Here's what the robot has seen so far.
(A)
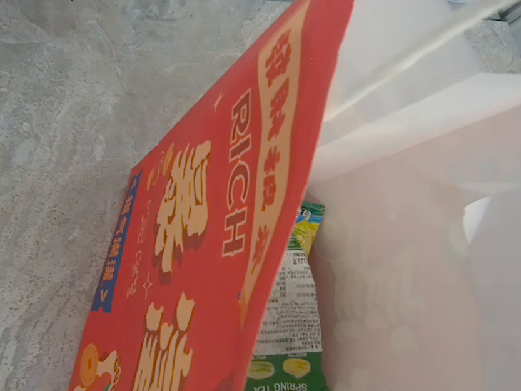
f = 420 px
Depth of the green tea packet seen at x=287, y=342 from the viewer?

In this image, the depth of the green tea packet seen at x=287, y=342 is roughly 26.0 cm.

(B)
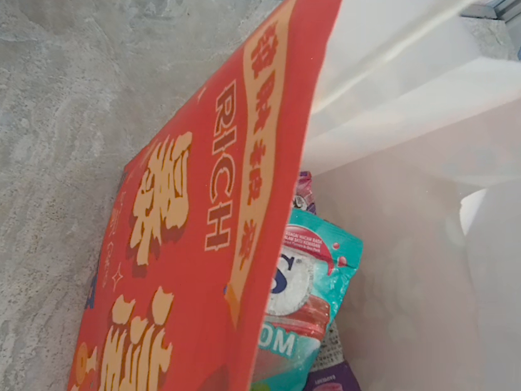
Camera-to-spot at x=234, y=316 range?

Seen from the camera, the spot at x=234, y=316 lies at a depth of 9.7 cm.

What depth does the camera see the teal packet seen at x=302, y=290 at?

The teal packet seen at x=302, y=290 sits 20.8 cm from the camera.

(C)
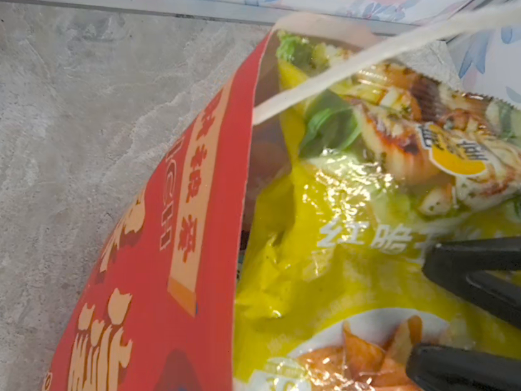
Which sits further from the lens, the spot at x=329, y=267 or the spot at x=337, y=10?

Of the spot at x=337, y=10 and the spot at x=329, y=267, the camera is farther from the spot at x=337, y=10.

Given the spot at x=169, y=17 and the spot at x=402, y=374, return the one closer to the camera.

Between the spot at x=402, y=374 and the spot at x=169, y=17, the nearer to the camera turns out to be the spot at x=402, y=374.

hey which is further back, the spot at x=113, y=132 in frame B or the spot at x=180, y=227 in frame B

Of the spot at x=113, y=132 in frame B and the spot at x=180, y=227 in frame B, the camera is farther from the spot at x=113, y=132 in frame B.

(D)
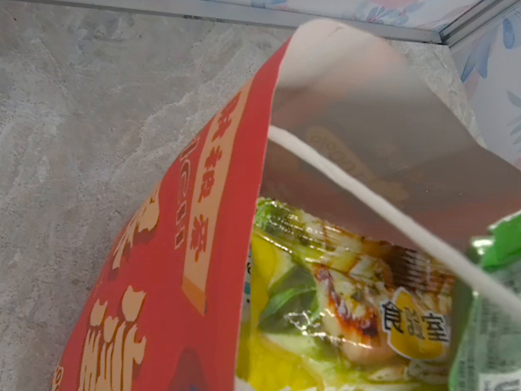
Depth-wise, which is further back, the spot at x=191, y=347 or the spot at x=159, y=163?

Between the spot at x=191, y=347 and the spot at x=159, y=163, the one lying at greater depth is the spot at x=159, y=163.

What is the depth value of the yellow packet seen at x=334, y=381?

The camera sees the yellow packet seen at x=334, y=381 at a depth of 14.9 cm.

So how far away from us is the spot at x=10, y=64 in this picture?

The distance between the lens and the spot at x=10, y=64 is 34.1 cm.

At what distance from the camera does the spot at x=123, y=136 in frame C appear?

The distance from the camera to the spot at x=123, y=136 in frame C is 37.9 cm.

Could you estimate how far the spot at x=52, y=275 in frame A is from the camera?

The distance from the camera to the spot at x=52, y=275 in frame A is 29.8 cm.

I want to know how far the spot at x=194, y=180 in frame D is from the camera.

The spot at x=194, y=180 in frame D is at a depth of 15.1 cm.

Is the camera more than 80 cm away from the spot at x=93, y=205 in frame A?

No.

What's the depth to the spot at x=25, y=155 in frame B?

The spot at x=25, y=155 in frame B has a depth from the camera of 31.3 cm.

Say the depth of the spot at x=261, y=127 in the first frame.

The spot at x=261, y=127 in the first frame sits 12.1 cm from the camera.

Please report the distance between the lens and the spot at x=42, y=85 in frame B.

The spot at x=42, y=85 in frame B lies at roughly 33.4 cm from the camera.

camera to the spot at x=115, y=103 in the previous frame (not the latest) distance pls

The z-distance from the camera to the spot at x=115, y=103 in the previous frame (not the latest) is 38.5 cm.

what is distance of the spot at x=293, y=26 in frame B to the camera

Along the camera's viewing axis, the spot at x=293, y=26 in frame B is 11.4 cm out.

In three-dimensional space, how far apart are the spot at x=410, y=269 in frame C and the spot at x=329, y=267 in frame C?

The distance of the spot at x=410, y=269 in frame C from the spot at x=329, y=267 in frame C is about 3.5 cm.

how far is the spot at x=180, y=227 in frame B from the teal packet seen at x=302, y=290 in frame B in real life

The actual distance between the teal packet seen at x=302, y=290 in frame B and the spot at x=180, y=227 in frame B is close to 8.3 cm.

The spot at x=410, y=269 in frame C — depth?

The camera is separated from the spot at x=410, y=269 in frame C by 15.7 cm.

